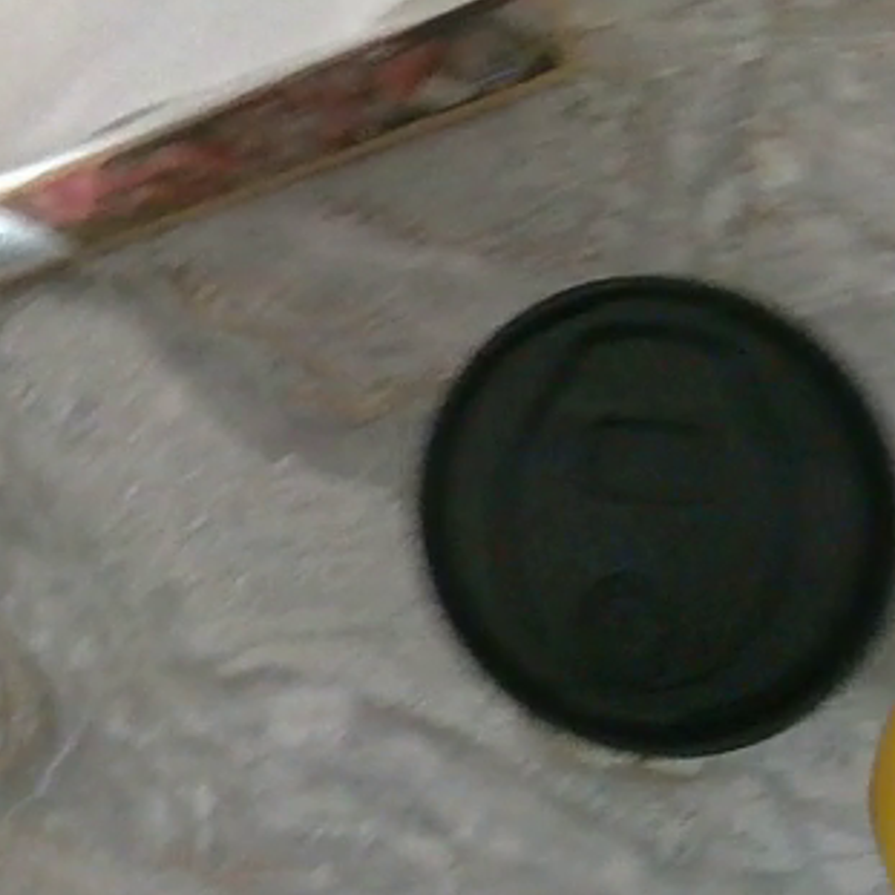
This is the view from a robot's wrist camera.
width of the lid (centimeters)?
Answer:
The width of the lid is 8.5 centimetres.
